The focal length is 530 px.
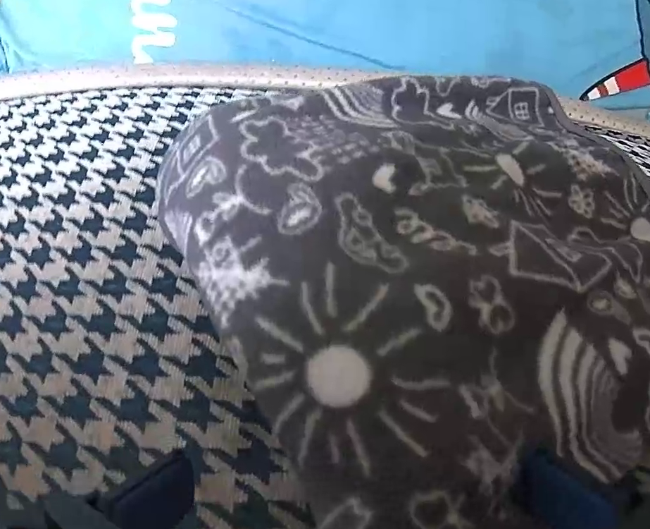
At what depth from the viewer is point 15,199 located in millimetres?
276

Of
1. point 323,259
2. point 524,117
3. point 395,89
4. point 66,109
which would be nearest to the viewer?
point 323,259

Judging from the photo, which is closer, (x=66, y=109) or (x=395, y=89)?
(x=395, y=89)

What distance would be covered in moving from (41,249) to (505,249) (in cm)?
22.5

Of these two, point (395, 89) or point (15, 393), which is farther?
point (395, 89)

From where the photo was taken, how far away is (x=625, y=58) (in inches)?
17.05

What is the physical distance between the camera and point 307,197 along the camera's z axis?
0.174 metres

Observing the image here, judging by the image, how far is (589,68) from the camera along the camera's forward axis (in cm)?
43.6

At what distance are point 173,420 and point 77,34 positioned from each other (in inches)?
14.29

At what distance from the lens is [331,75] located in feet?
1.360

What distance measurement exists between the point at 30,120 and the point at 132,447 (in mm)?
287

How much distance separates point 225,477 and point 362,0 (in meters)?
0.384

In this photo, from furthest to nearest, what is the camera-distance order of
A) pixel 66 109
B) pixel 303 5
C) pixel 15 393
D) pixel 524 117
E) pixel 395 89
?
pixel 303 5
pixel 66 109
pixel 524 117
pixel 395 89
pixel 15 393

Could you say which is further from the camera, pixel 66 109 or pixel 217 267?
pixel 66 109

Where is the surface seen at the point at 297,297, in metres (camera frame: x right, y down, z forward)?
(-0.008, 0.009, 0.153)

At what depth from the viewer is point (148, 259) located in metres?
0.249

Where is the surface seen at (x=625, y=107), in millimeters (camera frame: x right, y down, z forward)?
(296, -169, 453)

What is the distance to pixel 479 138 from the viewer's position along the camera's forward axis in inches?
9.22

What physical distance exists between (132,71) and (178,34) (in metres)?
0.049

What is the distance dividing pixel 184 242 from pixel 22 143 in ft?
0.731

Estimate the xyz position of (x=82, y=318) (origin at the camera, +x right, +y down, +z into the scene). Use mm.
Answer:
(-111, 22, 220)

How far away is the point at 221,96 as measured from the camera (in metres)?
0.380

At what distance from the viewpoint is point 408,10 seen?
410 mm
